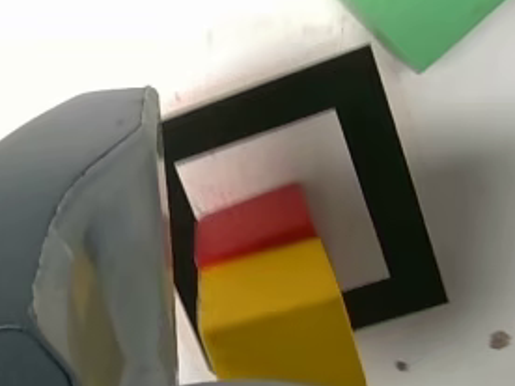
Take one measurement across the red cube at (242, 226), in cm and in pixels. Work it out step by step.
True size ≈ 4.1 cm
Opposite edges: (196, 240), (309, 208)
Size in pixels = √((309 - 196)² + (240 - 208)²) = 117 px
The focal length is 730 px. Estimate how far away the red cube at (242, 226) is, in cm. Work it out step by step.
Distance from the camera = focal length · true size / size in pixels = 730 · 4.1 / 117 = 25.6 cm
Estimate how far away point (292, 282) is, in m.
0.218
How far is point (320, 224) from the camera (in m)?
0.275
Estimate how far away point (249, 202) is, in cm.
27.1
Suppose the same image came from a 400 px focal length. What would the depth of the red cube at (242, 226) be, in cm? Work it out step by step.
Distance from the camera = focal length · true size / size in pixels = 400 · 4.1 / 117 = 14.0 cm
